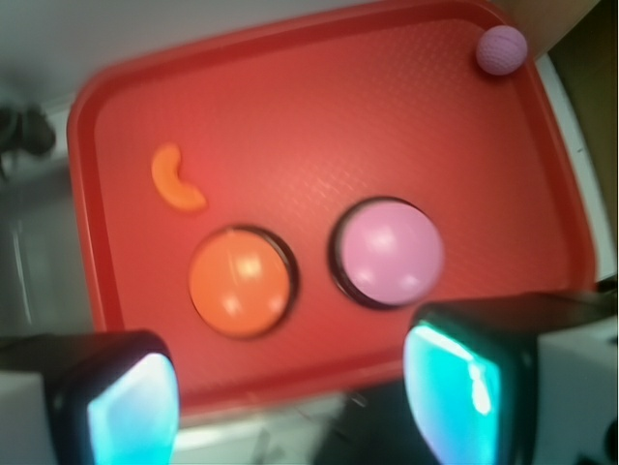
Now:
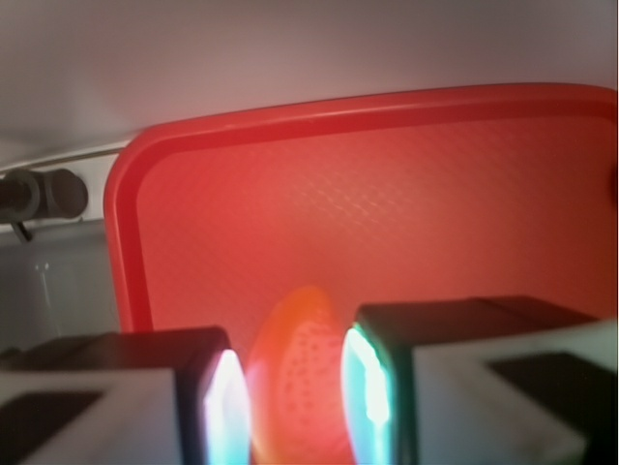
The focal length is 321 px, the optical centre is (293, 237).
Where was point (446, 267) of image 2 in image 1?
[358, 147]
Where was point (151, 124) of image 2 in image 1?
[106, 63]
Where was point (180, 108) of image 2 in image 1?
[126, 41]
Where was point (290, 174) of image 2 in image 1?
[219, 91]
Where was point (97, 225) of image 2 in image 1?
[63, 162]
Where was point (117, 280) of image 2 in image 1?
[77, 195]
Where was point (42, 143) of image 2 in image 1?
[20, 90]
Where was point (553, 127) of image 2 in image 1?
[425, 29]
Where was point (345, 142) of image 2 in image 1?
[261, 61]
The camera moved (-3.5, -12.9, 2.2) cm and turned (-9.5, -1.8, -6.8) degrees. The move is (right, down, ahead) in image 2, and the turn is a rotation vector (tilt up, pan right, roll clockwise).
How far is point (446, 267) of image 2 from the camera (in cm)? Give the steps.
Same point in image 1: (358, 147)
Lens distortion: small
Corrected for the turn = (358, 147) rotated by (9.5, 1.8, 6.8) degrees = (387, 95)
Disparity in y = 95 - 267 = -172 px
Pixels from centre = 95 - 237 = -142 px
Depth = (focal length * move down - pixels from centre * move ahead) / disparity = (321 * (-12.9) - (-142) * 2.2) / (-172) = (-4140.9 - (-312.4)) / (-172) = -3828.5 / (-172) = 22.3 cm
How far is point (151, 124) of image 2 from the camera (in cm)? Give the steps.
Same point in image 1: (106, 63)
Lens distortion: too large to triangulate
Depth by eye ≈ 20.8 cm
